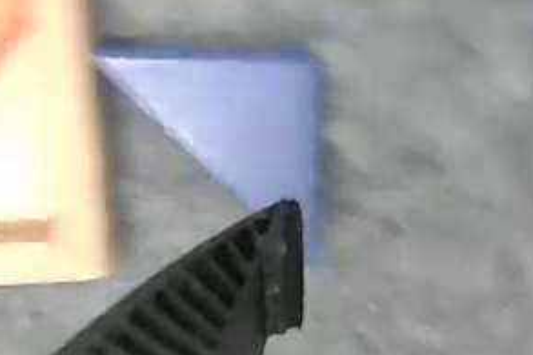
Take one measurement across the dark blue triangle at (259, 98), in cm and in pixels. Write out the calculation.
Real size ~ 3.4 cm
Opposite edges: (202, 162), (305, 49)
Apparent size = sqrt((305 - 202)**2 + (162 - 49)**2) = 153 px
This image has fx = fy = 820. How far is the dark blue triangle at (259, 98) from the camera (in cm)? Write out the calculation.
Depth = focal length * real size / apparent size = 820 * 3.4 / 153 = 18.2 cm
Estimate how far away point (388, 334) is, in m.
0.20
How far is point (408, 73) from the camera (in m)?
0.19
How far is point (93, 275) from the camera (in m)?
0.18
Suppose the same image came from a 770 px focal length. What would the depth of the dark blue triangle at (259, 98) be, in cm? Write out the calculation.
Depth = focal length * real size / apparent size = 770 * 3.4 / 153 = 17.1 cm
